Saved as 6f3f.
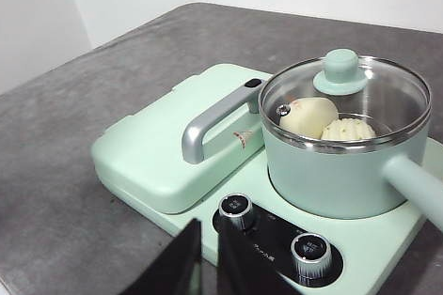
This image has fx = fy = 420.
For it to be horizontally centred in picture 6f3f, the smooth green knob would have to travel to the left.
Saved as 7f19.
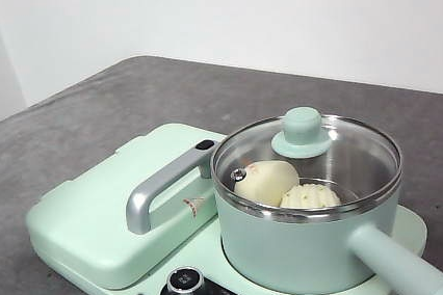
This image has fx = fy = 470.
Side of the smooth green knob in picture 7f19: right.
